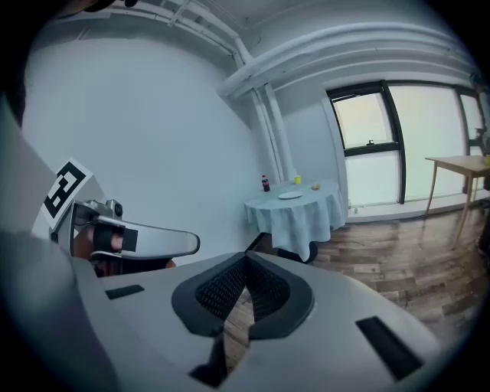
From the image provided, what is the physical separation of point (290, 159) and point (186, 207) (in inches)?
46.89

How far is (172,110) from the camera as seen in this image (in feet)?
2.364

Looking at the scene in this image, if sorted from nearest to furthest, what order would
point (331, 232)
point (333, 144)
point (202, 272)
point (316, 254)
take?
point (202, 272), point (316, 254), point (333, 144), point (331, 232)

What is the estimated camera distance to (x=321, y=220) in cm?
59.8

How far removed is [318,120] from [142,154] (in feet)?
5.639

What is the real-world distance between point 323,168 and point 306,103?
0.819m

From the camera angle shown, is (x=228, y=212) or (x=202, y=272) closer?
(x=202, y=272)

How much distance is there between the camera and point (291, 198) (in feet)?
2.406

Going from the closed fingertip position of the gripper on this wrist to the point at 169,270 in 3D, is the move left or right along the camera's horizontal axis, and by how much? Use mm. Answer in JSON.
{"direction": "left", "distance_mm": 44}

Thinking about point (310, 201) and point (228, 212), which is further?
point (228, 212)

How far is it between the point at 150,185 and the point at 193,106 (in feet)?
2.704

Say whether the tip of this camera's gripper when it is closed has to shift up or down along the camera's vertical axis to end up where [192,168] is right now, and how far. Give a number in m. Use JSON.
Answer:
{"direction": "up", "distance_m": 0.271}

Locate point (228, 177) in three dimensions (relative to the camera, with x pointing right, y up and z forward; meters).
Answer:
(-0.180, 0.193, 1.185)

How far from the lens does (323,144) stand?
3.779 feet

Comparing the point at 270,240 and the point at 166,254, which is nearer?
the point at 166,254

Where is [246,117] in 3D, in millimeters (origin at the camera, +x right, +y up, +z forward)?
(4, 1185, 1537)

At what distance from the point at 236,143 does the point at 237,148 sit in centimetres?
5.9

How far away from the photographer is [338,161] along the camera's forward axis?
111.7cm

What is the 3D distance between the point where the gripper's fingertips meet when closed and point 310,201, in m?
0.617

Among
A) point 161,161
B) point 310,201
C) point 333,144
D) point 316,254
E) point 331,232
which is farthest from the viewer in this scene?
point 331,232

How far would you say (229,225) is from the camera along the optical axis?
1135 mm

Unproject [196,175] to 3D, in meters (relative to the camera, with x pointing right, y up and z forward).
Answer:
(-0.404, 0.164, 0.895)

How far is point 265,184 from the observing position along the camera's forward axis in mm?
1086

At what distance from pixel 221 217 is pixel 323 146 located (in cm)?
140.4

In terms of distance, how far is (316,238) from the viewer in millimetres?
644

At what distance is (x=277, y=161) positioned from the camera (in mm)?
1354

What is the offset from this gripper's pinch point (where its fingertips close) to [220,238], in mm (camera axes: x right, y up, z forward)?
(-227, -349, 929)
